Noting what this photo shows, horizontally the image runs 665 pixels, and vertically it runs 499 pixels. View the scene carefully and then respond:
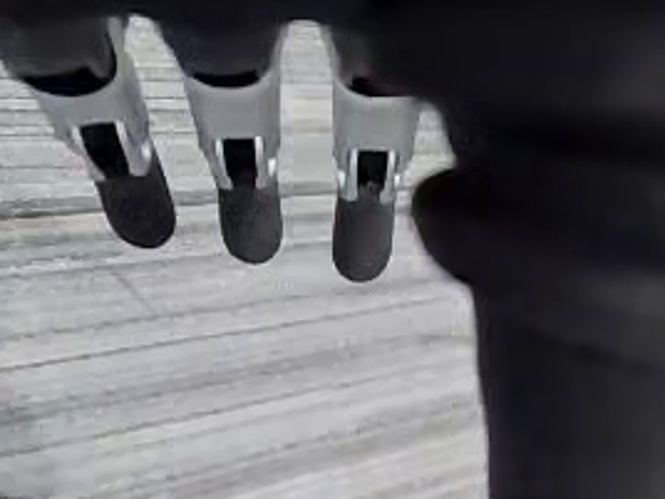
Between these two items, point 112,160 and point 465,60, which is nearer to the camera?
point 465,60

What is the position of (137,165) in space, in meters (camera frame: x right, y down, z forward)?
(-0.041, -0.017, 0.166)

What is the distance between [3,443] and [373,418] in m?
0.291

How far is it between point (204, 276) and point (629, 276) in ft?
1.893

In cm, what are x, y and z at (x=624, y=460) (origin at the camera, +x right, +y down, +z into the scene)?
(2.4, 1.7, 6.0)

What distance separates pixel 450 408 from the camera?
2.202 ft

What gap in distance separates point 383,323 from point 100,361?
246mm

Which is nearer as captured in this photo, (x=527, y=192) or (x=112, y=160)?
(x=527, y=192)

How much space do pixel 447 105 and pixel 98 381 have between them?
538mm

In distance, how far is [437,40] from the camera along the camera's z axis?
57 mm

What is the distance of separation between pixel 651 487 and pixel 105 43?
0.299ft

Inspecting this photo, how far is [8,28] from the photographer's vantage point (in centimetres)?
9.2

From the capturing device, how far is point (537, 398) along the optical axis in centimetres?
6.2

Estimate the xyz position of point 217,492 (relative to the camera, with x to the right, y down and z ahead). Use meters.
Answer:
(-0.090, 0.186, 0.558)

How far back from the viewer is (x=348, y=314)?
0.661 meters

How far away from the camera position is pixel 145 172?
0.555 feet

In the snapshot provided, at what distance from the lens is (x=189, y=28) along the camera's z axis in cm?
8.5

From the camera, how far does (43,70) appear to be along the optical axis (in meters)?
0.120

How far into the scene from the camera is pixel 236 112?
0.153 metres
